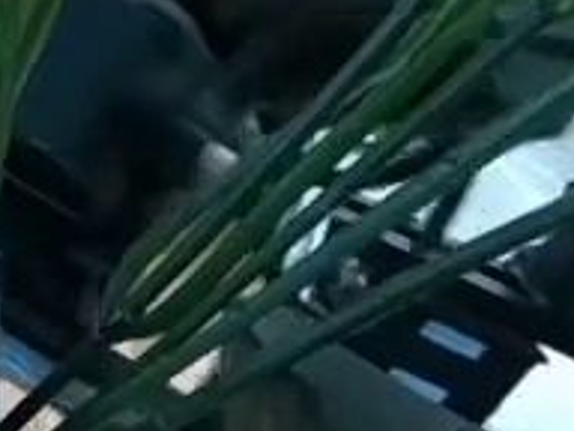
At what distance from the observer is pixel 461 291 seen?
2.248 ft

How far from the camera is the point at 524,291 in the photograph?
712mm

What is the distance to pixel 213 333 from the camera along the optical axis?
0.103m

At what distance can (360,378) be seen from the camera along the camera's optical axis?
8.9cm

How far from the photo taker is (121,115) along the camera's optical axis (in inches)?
6.94

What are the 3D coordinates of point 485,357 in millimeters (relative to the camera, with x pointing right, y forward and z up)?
(126, 704, -94)

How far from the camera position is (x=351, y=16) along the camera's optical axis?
0.215 metres

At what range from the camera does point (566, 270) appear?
27.78 inches

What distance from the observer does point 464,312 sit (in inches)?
27.18

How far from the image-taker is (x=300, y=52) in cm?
22.0
